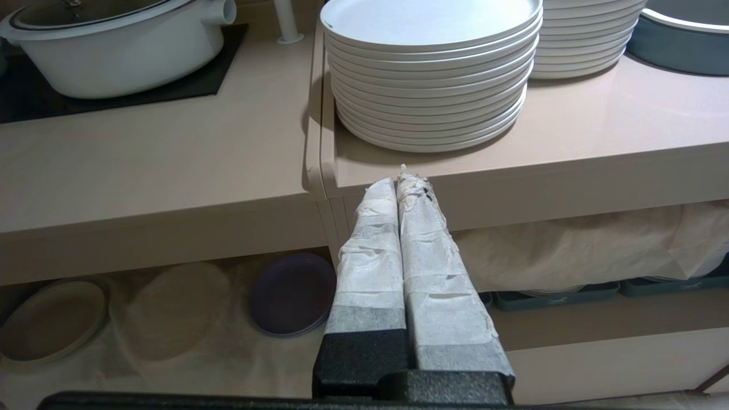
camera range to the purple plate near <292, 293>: 77.4 cm
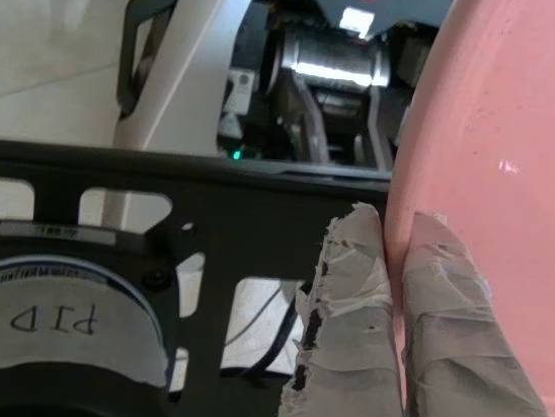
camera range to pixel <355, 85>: 99.1 cm
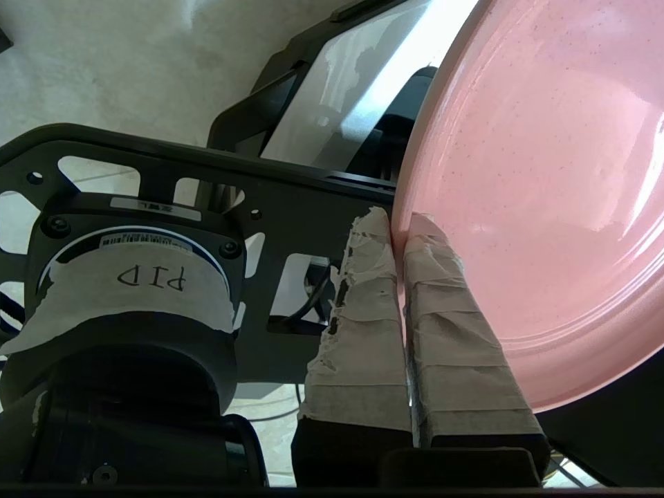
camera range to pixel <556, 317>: 20.4 cm
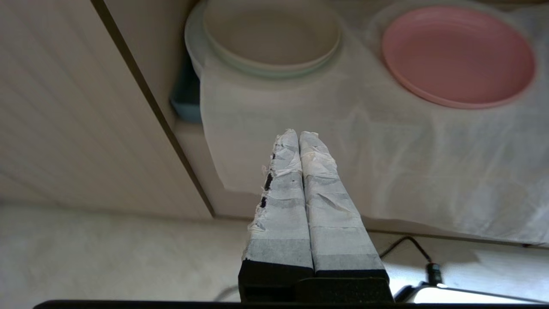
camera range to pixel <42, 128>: 39.9 cm
